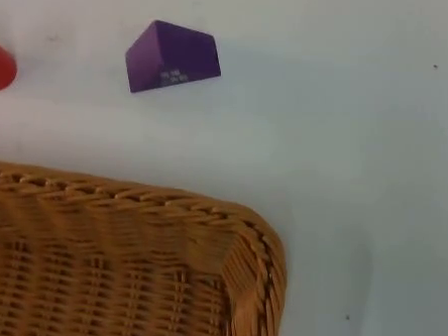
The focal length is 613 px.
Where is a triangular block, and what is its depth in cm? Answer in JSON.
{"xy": [171, 57], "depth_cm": 37.1}
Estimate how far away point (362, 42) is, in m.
0.398
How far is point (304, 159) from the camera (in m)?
0.382
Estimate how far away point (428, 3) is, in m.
0.403
